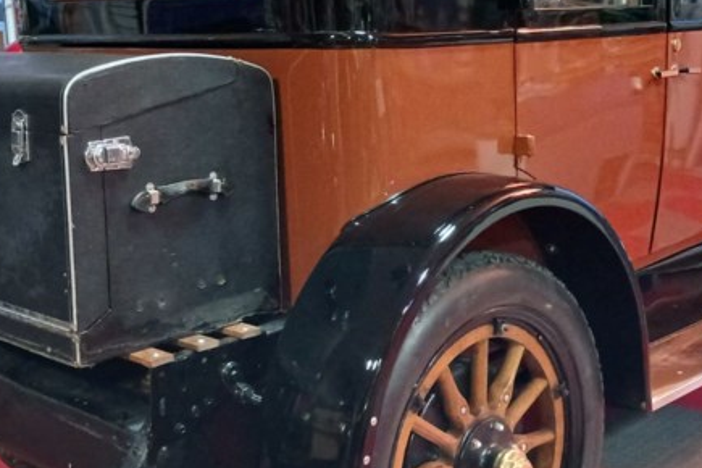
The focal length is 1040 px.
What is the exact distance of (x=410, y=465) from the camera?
2.05 m

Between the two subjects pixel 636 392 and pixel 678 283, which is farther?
pixel 678 283

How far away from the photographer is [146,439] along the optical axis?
1.82 m

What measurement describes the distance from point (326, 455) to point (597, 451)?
0.75 meters

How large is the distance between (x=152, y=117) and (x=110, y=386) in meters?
0.55

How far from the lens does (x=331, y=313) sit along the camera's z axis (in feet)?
5.96

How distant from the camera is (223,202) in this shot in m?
1.94

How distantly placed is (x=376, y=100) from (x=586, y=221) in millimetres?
546

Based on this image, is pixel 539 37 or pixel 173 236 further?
pixel 539 37

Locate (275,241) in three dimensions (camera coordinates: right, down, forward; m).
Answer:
(-0.15, 0.01, 2.05)

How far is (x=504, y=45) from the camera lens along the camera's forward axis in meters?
2.18

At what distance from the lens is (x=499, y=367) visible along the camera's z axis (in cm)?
211

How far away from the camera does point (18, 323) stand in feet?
6.23

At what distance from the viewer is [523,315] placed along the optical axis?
2.02m

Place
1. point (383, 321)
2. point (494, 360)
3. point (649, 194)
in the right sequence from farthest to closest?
point (649, 194) > point (494, 360) > point (383, 321)

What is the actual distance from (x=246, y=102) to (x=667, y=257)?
1.47 m

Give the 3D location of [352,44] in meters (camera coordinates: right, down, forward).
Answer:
(0.00, -0.35, 1.92)

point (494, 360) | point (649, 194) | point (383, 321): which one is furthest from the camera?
point (649, 194)

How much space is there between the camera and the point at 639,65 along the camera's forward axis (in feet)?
8.45

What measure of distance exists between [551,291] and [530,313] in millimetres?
75

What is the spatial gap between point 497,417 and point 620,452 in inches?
40.0

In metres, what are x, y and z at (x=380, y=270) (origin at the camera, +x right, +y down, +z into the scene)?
(0.05, 0.06, 1.81)

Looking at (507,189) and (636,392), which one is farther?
(636,392)
